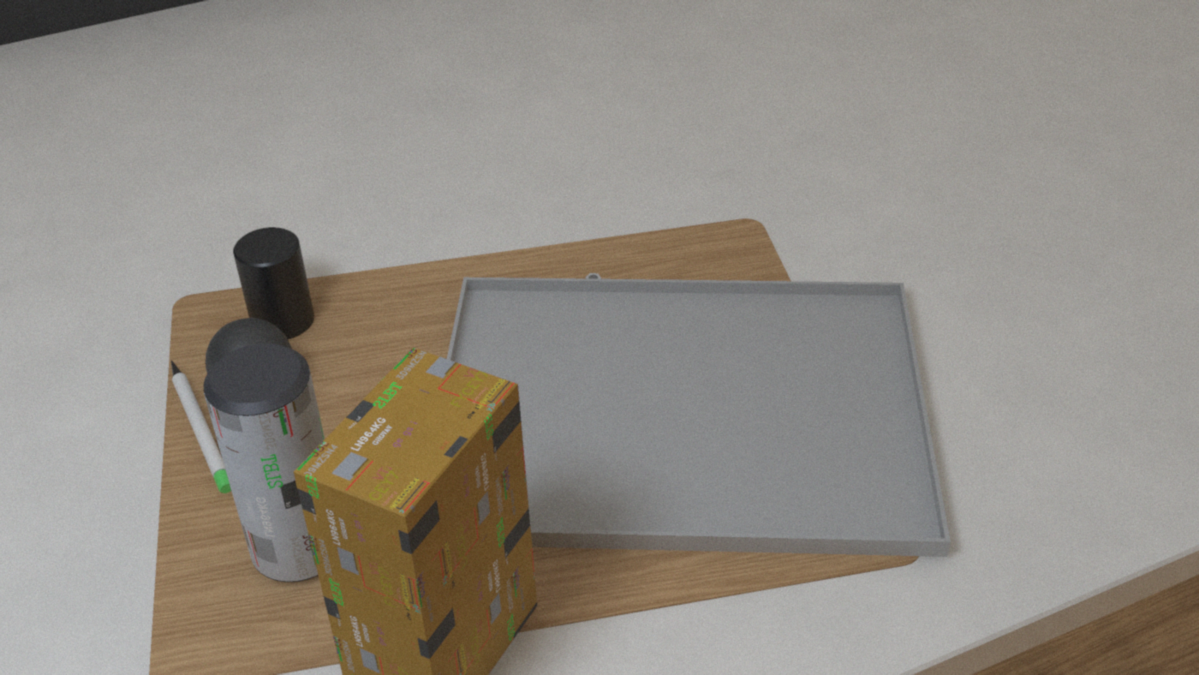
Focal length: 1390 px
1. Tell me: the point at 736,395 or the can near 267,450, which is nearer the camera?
The can near 267,450.
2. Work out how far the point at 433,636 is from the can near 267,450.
13.3 cm.
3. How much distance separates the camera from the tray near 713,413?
85.7 cm.
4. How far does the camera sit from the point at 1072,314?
92.6 cm.
